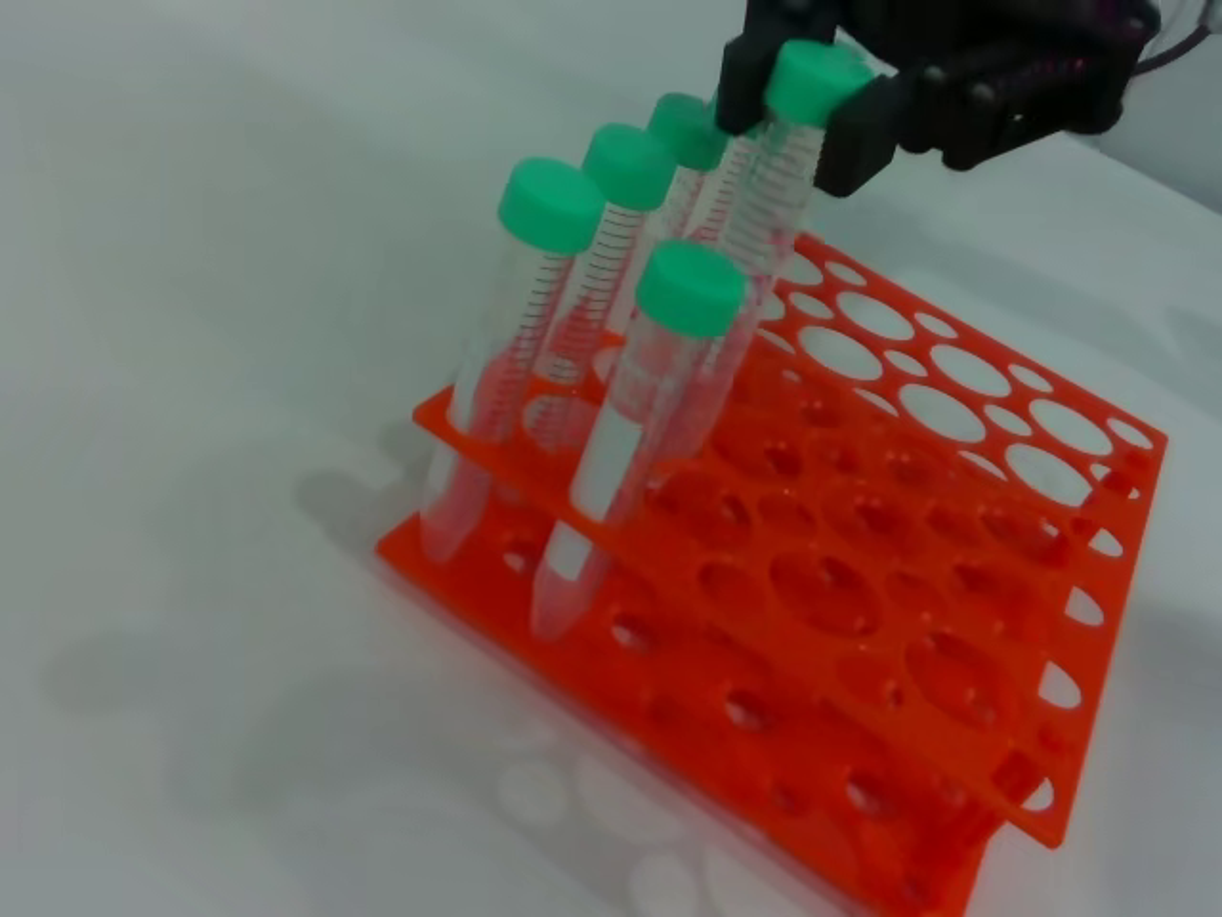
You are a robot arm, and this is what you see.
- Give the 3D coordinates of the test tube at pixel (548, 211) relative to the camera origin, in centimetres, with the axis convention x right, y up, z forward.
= -1.0, 5.0, 22.9
